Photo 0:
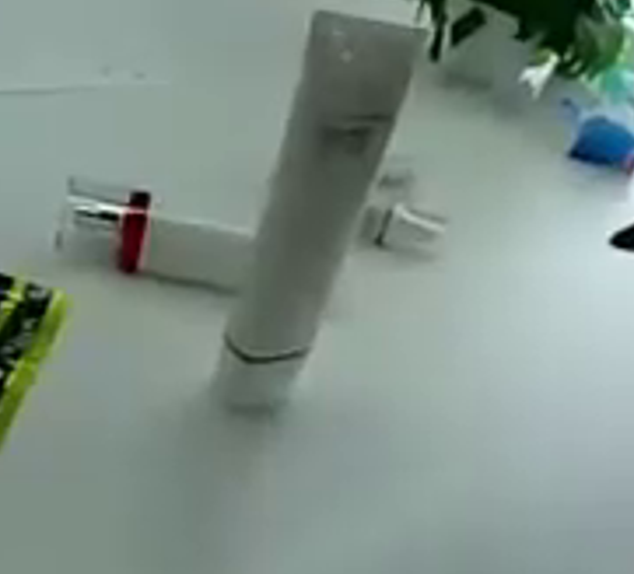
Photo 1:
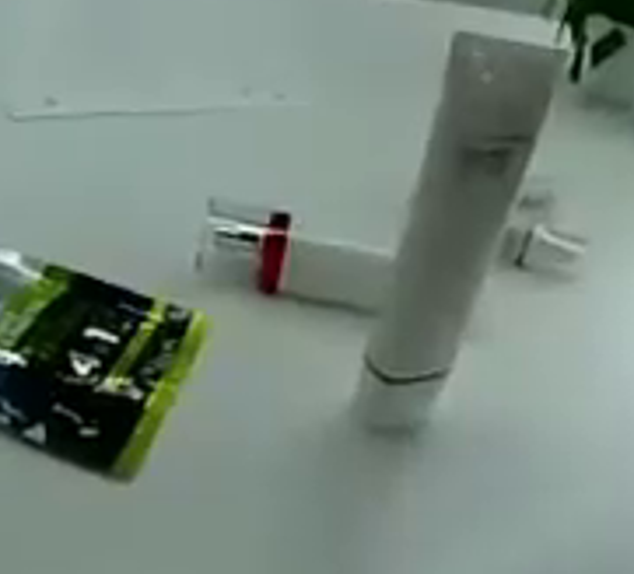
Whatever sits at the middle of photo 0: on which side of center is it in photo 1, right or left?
right
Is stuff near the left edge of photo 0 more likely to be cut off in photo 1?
no
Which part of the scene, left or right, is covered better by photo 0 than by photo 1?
right
